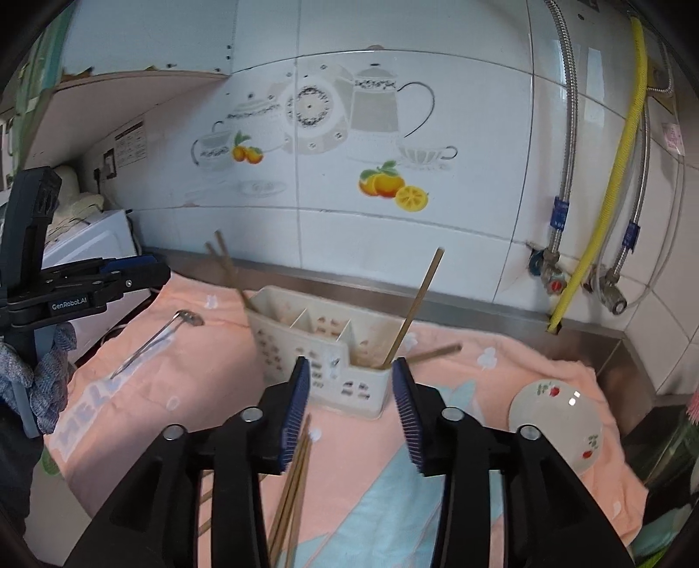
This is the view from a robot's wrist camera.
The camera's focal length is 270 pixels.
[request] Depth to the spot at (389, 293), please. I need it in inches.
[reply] 16.4
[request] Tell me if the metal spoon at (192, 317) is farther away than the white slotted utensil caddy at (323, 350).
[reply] Yes.
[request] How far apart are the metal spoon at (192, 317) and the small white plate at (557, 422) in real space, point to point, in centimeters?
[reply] 69.6
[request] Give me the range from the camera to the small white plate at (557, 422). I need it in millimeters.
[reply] 297
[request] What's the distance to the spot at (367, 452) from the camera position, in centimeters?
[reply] 30.9
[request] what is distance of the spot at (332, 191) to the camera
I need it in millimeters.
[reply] 378
